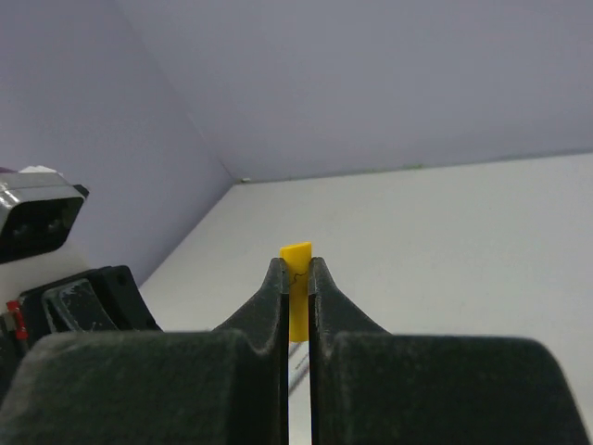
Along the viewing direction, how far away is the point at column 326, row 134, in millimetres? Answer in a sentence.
The depth of the point at column 326, row 134 is 718 millimetres.
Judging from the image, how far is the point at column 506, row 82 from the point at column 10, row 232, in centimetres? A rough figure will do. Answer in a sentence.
Measured in 3D, the distance from the point at column 506, row 82 to the point at column 10, row 232 is 57 centimetres.
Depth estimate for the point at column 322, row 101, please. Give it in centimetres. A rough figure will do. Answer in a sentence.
Relative to the camera, the point at column 322, row 101 sits at a depth of 67 centimetres.
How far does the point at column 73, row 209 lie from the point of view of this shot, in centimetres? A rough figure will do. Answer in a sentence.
The depth of the point at column 73, row 209 is 20 centimetres.
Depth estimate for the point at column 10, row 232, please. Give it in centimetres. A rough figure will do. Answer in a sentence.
The point at column 10, row 232 lies at roughly 18 centimetres from the camera.
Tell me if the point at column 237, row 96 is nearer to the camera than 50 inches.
Yep
